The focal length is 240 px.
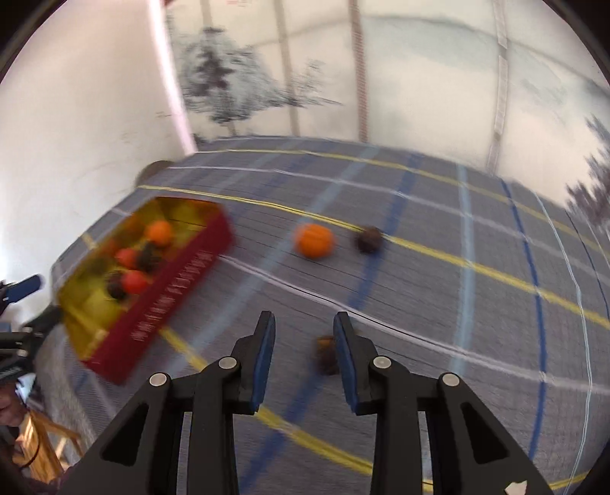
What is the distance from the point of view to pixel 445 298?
0.189 metres

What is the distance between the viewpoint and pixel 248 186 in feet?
1.290

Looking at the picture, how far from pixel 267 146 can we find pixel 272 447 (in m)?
0.609

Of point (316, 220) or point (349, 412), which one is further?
point (316, 220)

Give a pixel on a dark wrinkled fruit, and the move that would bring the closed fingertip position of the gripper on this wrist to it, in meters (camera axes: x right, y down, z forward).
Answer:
(326, 353), offset (0.016, 0.034, 0.035)

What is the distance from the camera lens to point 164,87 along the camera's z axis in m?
1.198

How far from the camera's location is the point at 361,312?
0.636ft

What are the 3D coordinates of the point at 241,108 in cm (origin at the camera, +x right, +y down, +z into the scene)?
(-37.6, -90.5, 117.2)

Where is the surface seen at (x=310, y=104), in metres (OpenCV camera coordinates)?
(0.034, -0.712, 0.919)

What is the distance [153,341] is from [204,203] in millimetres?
174

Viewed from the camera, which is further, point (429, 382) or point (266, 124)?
point (266, 124)

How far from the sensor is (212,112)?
128.2 cm

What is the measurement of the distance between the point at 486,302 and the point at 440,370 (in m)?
0.092

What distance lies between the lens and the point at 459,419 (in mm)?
42

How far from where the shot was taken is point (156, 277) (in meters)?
0.186

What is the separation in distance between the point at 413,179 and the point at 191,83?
165.7 cm

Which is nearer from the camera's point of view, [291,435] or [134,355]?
[291,435]

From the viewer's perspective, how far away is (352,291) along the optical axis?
0.691 ft
